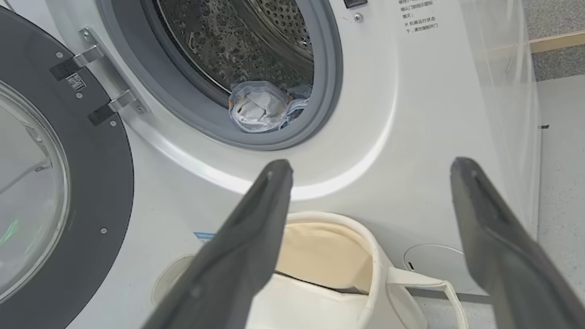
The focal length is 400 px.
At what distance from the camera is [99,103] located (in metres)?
0.613

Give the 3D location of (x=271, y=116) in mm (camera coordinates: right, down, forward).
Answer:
(-31, -71, 605)

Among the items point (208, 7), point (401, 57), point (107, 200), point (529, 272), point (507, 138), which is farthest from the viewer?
point (208, 7)

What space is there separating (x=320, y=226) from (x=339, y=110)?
0.634ft

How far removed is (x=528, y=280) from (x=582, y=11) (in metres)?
1.137

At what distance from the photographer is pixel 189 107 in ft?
2.030

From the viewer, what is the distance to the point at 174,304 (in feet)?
0.240

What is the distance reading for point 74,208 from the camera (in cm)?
59.8

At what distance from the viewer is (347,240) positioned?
569 millimetres

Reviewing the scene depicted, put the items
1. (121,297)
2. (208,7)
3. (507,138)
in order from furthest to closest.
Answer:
(121,297), (208,7), (507,138)

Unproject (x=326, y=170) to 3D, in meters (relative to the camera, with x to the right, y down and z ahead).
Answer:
(0.047, 0.008, 0.558)

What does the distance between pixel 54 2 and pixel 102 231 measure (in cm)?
31.8

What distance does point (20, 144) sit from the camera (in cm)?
54.4

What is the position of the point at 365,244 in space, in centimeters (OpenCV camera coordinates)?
(9.5, 10.4, 52.8)

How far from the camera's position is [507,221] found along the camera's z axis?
0.076 meters

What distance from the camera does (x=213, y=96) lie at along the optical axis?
2.134 feet

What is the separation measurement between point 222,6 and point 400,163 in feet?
1.858

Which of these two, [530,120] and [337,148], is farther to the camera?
[530,120]

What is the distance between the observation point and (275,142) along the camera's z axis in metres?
0.573

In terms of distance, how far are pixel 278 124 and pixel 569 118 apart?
0.667 m

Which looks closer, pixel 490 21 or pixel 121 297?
pixel 490 21

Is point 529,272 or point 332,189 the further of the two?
point 332,189

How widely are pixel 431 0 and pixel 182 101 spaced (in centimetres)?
41.3
